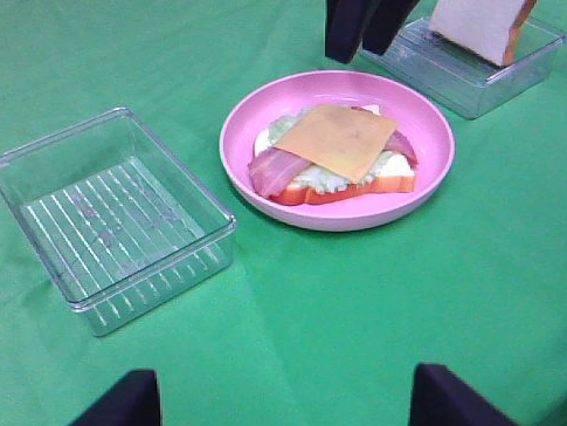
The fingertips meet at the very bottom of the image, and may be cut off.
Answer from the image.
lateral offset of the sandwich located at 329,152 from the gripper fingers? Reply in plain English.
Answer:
47 mm right or so.
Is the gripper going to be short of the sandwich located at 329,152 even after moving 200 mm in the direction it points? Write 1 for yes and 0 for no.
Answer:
1
